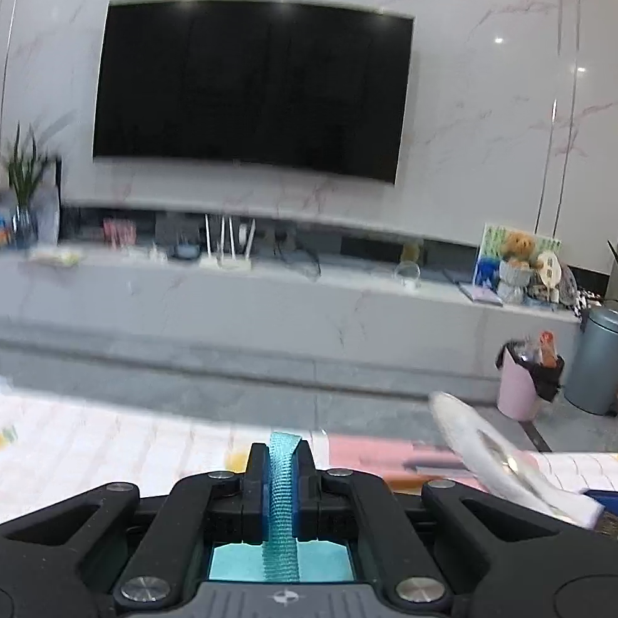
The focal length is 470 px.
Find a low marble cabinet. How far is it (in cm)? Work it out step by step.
Location: (220, 300)
Endpoints: (234, 347), (243, 266)
Size in the image = sqrt((243 - 234)^2 + (347 - 266)^2) = 81 px
True size: about 30.5 cm
Distance from the camera = focal length * true size / size in the image = 470 * 30.5 / 81 = 177.0 cm
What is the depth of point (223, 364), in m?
1.644
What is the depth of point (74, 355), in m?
1.594
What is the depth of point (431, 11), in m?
1.447
